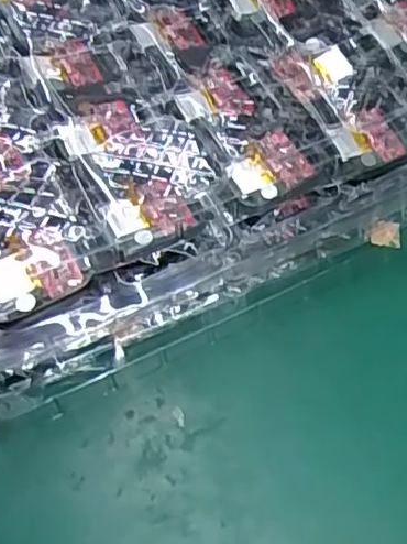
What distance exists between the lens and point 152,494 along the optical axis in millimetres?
278

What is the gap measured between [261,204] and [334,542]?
14.3 cm

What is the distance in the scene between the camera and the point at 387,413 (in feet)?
0.982

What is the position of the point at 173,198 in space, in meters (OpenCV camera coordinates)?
(-0.012, -0.030, 0.276)

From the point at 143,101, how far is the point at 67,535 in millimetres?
181

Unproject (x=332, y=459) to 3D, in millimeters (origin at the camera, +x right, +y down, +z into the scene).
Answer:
(58, 82, 291)

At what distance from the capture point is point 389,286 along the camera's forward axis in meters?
0.325

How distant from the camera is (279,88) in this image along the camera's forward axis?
0.305 meters

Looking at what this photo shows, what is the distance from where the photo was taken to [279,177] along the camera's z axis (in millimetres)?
282

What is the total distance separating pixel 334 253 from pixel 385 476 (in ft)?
0.335

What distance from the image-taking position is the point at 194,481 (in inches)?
11.06

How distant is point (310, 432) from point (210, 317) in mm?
68

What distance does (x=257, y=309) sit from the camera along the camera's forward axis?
1.019 feet

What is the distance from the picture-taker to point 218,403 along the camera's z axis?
0.298 meters

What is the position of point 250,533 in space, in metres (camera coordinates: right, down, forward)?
(0.020, 0.106, 0.272)

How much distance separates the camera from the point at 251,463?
28.7cm
